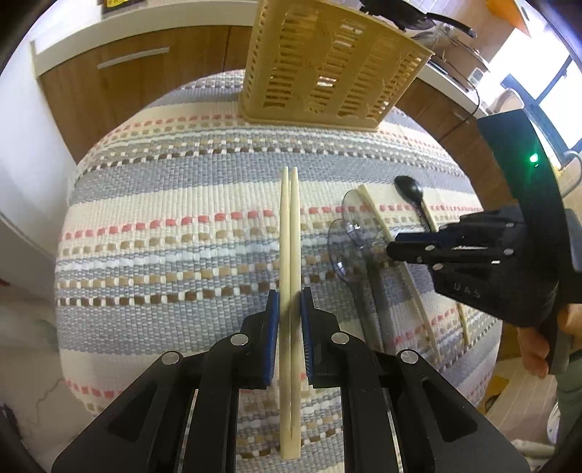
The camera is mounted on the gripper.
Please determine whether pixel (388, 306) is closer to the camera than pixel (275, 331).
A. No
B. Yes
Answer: A
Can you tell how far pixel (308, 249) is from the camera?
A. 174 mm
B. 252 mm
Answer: A
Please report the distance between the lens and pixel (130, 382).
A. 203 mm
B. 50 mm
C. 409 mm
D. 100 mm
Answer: D
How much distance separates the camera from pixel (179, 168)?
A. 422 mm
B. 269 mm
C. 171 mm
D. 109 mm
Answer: C
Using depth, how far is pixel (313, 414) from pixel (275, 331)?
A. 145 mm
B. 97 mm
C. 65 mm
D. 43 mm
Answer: B
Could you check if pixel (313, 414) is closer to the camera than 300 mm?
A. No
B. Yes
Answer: B
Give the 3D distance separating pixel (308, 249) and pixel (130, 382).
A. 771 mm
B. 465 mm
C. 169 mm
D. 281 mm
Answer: C
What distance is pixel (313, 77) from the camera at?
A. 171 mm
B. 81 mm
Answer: A
